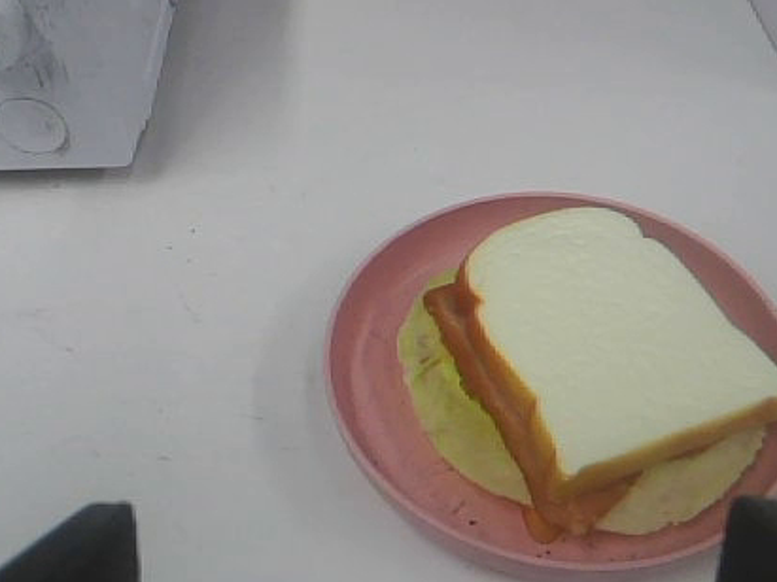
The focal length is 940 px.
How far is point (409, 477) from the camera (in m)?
0.399
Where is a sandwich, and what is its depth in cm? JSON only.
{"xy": [590, 354], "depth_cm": 38.9}
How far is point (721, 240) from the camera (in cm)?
51.0
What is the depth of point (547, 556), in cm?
37.9
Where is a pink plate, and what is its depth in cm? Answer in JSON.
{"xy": [477, 524], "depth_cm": 38.9}
